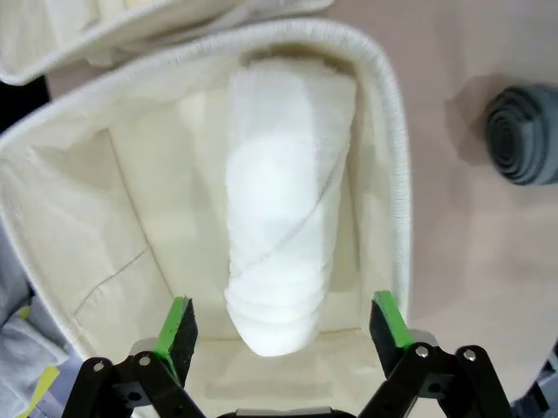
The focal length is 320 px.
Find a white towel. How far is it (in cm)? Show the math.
Location: (283, 218)
Edges: (225, 205), (339, 210)
Span in pixels = √((339 - 225)² + (210 - 205)²) = 114 px
True span ≈ 7.3 cm
Distance = focal length × true span / span in pixels = 320 × 7.3 / 114 = 20.5 cm
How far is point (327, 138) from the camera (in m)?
0.171
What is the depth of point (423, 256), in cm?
27.8
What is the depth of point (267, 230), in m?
0.193
